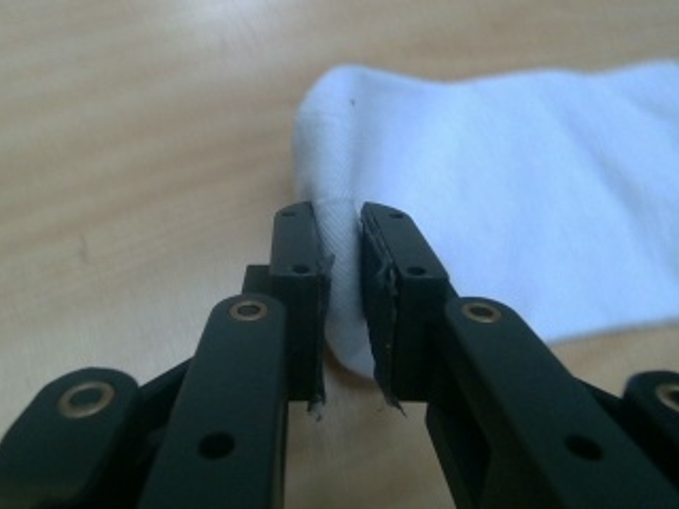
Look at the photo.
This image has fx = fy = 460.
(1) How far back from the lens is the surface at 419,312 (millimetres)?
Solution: 82 mm
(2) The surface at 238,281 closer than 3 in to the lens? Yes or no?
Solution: no
